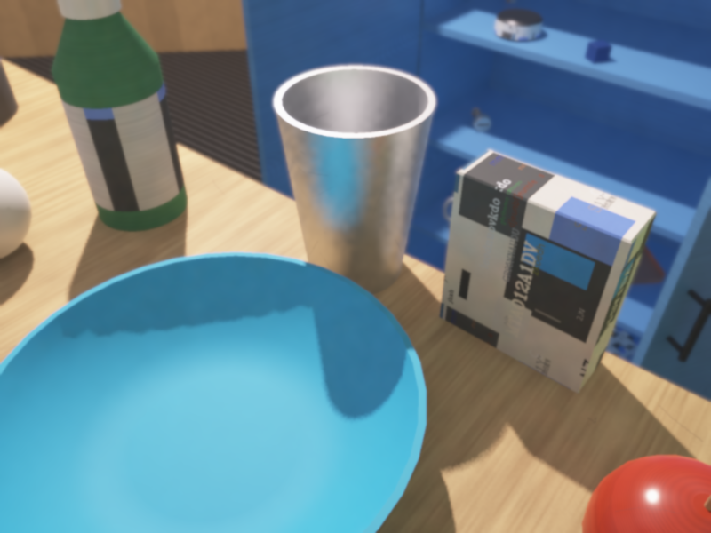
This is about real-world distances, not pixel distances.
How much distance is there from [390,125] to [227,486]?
7.63 inches

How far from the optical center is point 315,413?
0.276m

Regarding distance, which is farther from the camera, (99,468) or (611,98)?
(611,98)

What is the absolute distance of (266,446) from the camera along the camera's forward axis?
263mm

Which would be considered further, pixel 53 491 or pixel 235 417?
pixel 235 417

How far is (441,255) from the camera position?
1783 millimetres

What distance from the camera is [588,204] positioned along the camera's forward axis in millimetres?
250

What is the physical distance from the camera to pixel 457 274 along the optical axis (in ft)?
0.988

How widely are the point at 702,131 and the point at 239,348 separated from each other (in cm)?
129.5

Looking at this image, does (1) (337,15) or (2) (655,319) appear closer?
(2) (655,319)

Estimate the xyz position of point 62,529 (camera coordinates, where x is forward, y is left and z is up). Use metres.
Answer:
(0.226, 0.106, -0.095)

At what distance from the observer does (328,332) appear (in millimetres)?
296

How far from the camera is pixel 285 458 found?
259 mm

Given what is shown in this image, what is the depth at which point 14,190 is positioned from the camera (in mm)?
346

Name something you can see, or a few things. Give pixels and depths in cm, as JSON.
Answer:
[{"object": "bowl", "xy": [211, 404], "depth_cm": 28.0}, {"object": "bottle", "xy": [118, 116], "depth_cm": 33.7}]

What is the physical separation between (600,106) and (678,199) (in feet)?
1.067

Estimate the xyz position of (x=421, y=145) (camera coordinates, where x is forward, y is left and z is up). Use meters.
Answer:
(0.289, -0.031, 0.056)

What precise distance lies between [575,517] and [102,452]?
193 millimetres
